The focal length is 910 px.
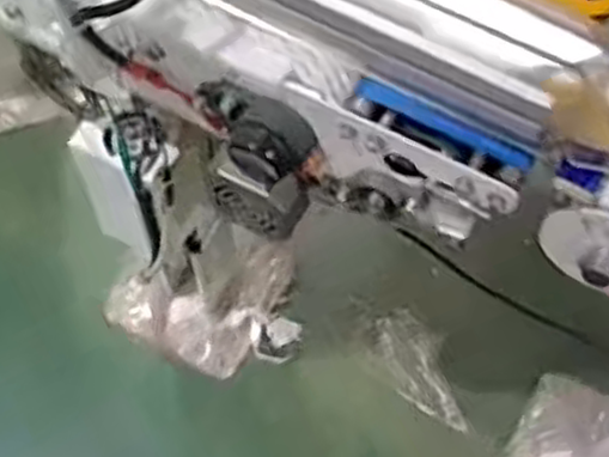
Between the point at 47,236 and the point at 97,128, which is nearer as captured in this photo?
the point at 97,128

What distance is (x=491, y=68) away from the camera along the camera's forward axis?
0.645m

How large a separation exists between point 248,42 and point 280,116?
0.083 metres

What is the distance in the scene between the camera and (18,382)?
1513 millimetres

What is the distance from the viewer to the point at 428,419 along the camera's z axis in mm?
1489

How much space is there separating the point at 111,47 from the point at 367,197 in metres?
0.252

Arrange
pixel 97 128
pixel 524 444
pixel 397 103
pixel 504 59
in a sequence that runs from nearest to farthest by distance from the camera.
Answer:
pixel 504 59 < pixel 397 103 < pixel 97 128 < pixel 524 444

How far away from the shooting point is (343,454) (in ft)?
4.821

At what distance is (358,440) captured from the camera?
58.25 inches

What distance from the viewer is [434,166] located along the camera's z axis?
28.27 inches

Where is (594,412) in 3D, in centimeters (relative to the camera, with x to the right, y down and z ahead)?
(46.0, 29.2, 145.9)

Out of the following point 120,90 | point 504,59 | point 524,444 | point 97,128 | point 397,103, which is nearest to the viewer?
point 504,59

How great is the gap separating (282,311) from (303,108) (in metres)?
0.829

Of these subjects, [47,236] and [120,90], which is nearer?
[120,90]

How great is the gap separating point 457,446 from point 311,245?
406 mm

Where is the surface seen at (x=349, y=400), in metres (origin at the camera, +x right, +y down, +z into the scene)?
(0.074, 0.279, 1.503)

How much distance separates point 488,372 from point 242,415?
1.342 ft

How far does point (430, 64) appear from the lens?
2.210 feet

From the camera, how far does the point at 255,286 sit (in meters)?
1.543

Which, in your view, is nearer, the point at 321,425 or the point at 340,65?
the point at 340,65

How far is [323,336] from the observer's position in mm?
1534

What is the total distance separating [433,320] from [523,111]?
92.1 cm

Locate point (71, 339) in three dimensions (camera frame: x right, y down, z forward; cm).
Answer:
(-38.3, 18.1, 151.7)
